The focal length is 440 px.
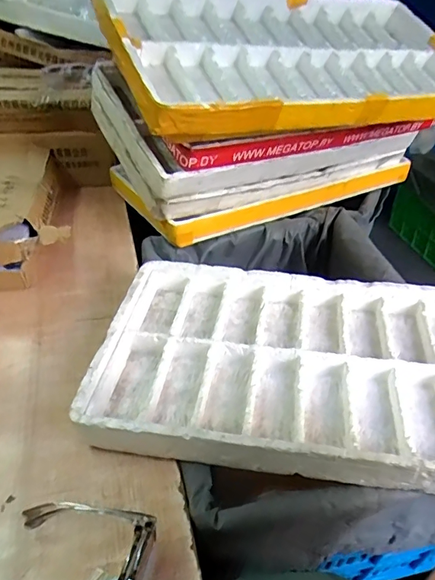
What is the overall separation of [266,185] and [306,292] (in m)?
0.314

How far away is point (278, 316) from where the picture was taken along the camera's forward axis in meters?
0.763

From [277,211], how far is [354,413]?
0.590 meters

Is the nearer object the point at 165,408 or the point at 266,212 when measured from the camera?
the point at 165,408

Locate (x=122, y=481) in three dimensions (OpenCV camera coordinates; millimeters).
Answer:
(-118, 239, 535)

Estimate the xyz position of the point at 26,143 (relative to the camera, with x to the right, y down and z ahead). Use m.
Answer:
(-0.452, -0.344, 1.102)

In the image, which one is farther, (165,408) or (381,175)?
(381,175)

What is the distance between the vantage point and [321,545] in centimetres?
58.3

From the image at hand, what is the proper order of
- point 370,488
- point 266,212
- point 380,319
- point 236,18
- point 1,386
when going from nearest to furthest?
point 370,488 → point 1,386 → point 380,319 → point 236,18 → point 266,212

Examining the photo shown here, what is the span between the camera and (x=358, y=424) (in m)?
0.579

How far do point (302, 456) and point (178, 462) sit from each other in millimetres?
159

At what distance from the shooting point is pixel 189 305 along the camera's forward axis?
76.0 centimetres

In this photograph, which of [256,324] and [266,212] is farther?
[266,212]

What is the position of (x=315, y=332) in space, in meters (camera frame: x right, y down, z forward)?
(0.160, 0.071, 0.714)

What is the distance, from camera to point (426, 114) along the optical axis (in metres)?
0.910

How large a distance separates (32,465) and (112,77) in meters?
0.762

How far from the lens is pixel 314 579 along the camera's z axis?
0.486 meters

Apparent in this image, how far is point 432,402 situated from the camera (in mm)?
622

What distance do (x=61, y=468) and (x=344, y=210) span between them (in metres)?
0.815

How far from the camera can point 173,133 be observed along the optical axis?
2.256ft

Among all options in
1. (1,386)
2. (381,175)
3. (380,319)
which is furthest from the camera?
(381,175)

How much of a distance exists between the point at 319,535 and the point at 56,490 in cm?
34.1

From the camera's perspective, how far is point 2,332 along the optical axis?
752 mm
